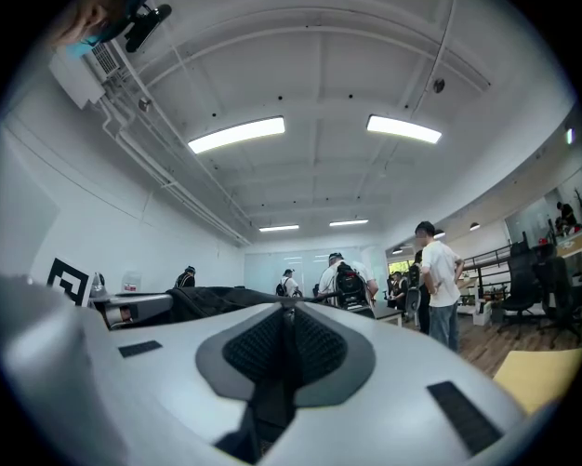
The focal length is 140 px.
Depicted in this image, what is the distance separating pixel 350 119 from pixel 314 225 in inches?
152.17

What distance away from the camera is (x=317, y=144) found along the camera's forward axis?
254.8 centimetres

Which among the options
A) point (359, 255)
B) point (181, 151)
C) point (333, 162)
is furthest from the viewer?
point (359, 255)

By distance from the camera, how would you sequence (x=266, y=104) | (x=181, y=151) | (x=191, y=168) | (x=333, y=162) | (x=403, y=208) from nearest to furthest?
(x=266, y=104)
(x=181, y=151)
(x=191, y=168)
(x=333, y=162)
(x=403, y=208)

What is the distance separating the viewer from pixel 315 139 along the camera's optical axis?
2442 mm

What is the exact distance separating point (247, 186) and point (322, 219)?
3108mm

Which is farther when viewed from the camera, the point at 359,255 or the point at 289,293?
the point at 359,255

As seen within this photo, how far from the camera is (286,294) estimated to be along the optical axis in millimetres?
3428

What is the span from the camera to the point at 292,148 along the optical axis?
2617mm

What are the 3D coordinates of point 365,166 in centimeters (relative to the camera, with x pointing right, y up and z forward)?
(190.9, 169.1, 312.5)

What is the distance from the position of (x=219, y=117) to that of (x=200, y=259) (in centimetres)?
303.7

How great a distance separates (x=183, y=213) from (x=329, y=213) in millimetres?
4661

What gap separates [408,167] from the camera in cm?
297.1

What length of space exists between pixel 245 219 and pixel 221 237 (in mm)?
1151

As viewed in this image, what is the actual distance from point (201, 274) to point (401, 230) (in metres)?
6.034

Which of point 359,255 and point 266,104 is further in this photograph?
point 359,255

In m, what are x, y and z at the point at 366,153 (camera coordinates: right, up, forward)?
(1.744, 1.827, 2.739)

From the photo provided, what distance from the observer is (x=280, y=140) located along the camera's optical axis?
242.2 centimetres

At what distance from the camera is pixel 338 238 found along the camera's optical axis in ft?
17.159

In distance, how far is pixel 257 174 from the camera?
325.4 centimetres

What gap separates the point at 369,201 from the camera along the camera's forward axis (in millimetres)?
4474

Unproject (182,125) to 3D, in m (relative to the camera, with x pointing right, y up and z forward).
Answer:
(-1.866, 1.850, 1.687)

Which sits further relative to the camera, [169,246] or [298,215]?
[298,215]
